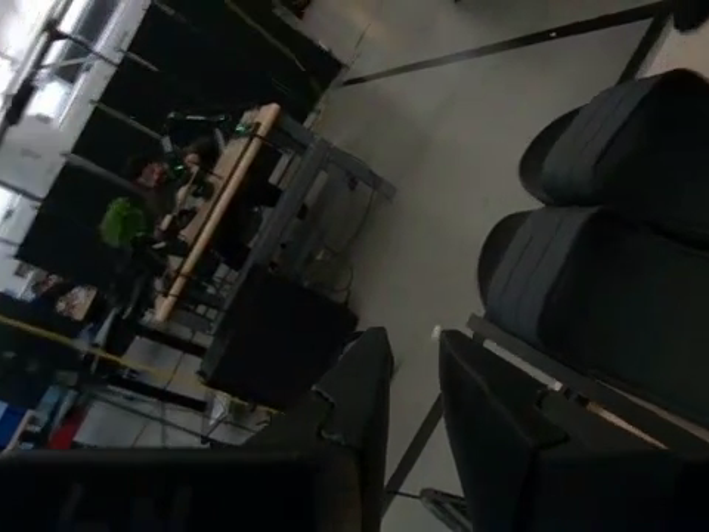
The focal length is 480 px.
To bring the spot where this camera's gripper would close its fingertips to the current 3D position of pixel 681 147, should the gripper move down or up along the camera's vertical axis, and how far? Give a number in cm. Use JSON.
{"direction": "up", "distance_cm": 9.0}

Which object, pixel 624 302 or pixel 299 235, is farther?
pixel 299 235

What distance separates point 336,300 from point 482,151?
108.2 centimetres

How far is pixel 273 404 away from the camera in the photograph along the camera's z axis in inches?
89.36

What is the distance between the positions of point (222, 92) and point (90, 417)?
2823 mm

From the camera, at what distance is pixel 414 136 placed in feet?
8.992

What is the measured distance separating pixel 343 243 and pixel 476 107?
3.465ft

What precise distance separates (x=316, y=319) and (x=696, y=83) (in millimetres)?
2120

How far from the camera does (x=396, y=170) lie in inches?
107.54

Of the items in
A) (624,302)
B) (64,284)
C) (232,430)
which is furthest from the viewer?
(64,284)

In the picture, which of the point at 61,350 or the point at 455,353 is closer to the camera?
the point at 455,353

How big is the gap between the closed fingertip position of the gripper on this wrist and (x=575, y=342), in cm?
19.4

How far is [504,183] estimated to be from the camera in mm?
1949

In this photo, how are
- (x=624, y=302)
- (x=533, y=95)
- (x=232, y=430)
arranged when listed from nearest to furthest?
(x=624, y=302) → (x=533, y=95) → (x=232, y=430)

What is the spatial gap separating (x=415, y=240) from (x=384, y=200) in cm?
49.1

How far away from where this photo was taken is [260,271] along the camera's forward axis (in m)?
2.287

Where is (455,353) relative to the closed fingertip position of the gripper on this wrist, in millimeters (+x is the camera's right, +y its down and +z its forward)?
(6, -3, -19)

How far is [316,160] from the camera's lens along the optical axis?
102.69 inches

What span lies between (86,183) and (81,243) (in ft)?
1.440

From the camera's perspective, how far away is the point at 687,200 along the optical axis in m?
0.259

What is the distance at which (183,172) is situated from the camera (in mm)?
2776

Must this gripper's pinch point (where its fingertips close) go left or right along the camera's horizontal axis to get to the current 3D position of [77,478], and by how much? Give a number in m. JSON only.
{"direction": "left", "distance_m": 0.034}

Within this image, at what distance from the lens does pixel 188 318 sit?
2.587m

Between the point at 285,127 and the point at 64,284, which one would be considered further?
the point at 64,284

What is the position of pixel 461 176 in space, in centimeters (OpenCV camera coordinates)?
(49.8, -41.4, 220.9)

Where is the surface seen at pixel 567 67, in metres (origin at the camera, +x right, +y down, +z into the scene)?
(0.880, -0.818, 1.936)

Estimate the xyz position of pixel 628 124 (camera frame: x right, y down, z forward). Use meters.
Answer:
(0.164, -0.084, 0.279)
